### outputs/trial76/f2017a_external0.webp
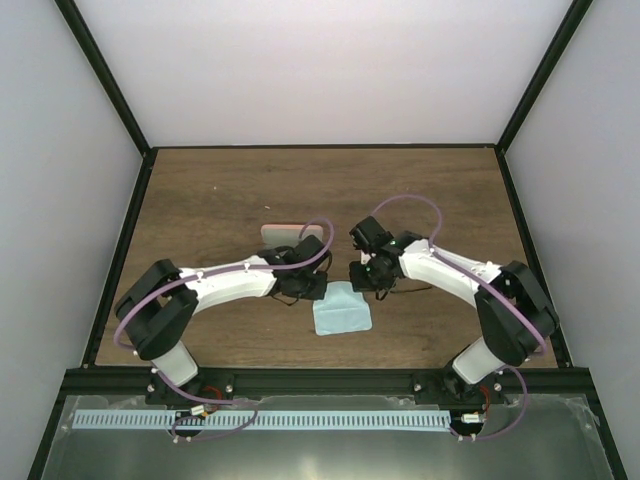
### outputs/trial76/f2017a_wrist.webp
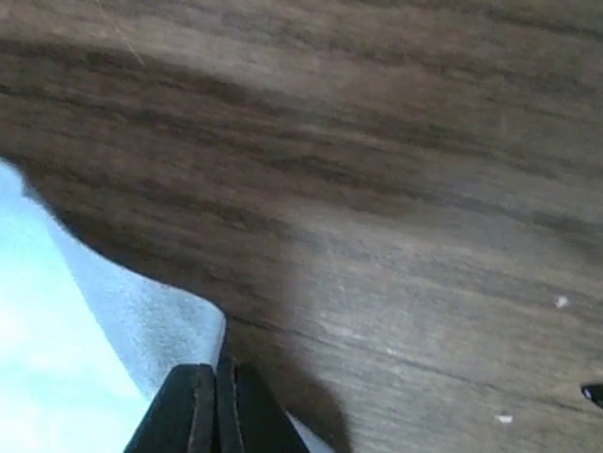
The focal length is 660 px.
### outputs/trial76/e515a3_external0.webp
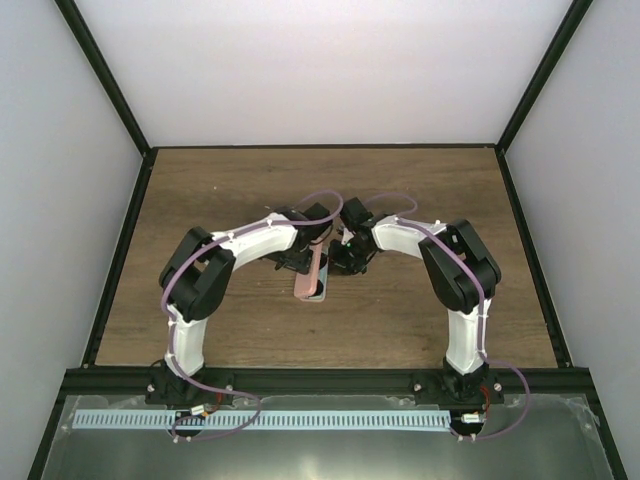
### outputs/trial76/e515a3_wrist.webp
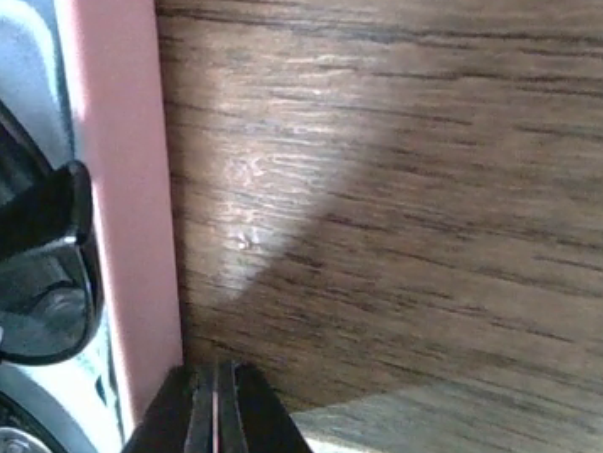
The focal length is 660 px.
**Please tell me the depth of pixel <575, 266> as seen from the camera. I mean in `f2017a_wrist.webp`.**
~131mm

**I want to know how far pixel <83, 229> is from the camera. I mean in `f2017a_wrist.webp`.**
~139mm

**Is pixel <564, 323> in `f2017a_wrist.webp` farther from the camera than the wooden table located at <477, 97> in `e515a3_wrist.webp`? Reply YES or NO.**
YES

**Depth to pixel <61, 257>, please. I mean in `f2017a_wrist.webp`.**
~125mm

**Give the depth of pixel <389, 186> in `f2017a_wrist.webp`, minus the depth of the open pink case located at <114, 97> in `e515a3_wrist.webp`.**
63mm

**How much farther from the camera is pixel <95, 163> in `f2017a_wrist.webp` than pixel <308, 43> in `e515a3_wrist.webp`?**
68mm

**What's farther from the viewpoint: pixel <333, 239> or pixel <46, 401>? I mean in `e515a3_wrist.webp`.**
pixel <46, 401>

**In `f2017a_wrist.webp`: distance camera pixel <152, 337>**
~123mm

